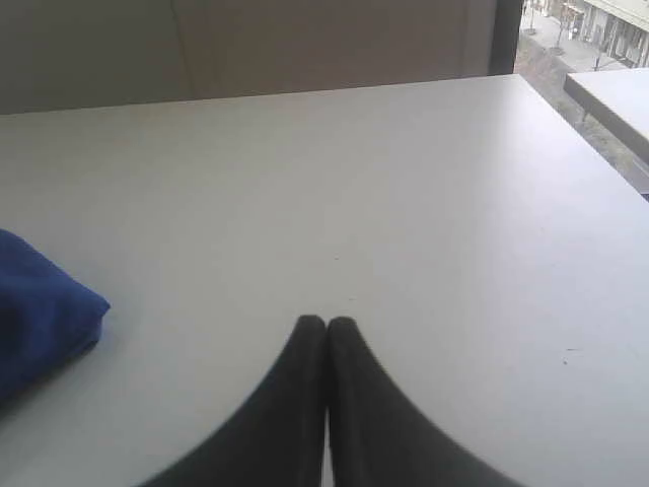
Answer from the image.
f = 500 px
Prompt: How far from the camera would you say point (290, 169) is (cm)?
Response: 52.9 cm

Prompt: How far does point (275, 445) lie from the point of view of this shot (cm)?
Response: 6.7 cm

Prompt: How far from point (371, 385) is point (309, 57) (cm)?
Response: 85.0 cm

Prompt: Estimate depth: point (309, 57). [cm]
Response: 87.4 cm

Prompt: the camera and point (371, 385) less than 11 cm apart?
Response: Yep

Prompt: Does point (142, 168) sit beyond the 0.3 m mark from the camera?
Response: Yep

